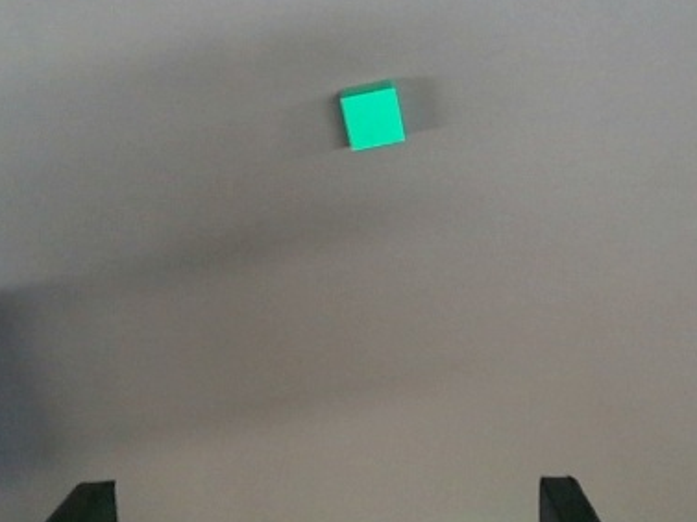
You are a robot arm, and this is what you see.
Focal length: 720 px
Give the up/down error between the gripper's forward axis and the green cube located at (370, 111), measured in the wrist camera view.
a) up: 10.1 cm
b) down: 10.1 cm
a

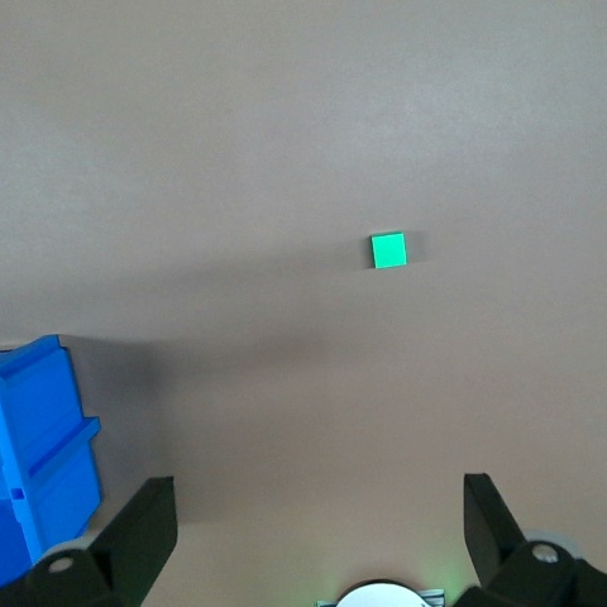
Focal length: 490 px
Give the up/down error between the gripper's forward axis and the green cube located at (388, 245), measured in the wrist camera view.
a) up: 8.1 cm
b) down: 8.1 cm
a

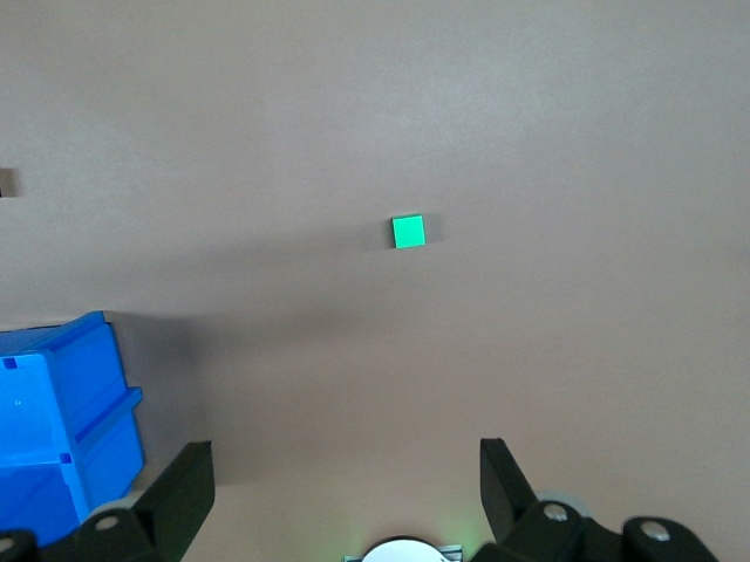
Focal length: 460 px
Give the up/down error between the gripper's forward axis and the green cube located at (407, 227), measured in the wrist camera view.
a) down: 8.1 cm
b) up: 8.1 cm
b

